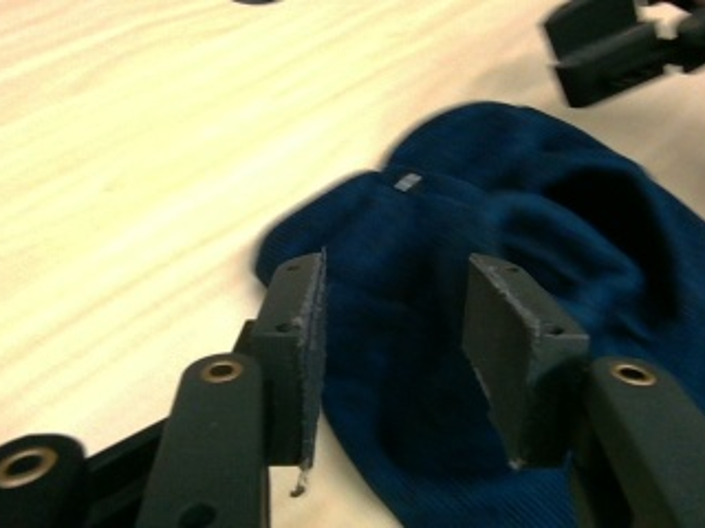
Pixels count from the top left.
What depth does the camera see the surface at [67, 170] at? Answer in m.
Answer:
About 0.217 m.
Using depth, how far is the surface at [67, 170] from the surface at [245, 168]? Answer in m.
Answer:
About 0.080 m.
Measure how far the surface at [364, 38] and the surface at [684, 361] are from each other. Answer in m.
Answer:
About 0.243 m.
